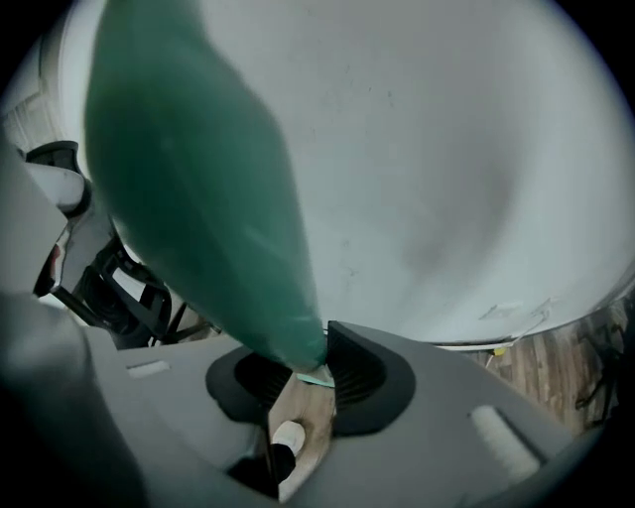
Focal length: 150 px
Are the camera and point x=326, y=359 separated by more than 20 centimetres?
no
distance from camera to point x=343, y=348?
0.08 metres
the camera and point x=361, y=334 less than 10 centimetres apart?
yes
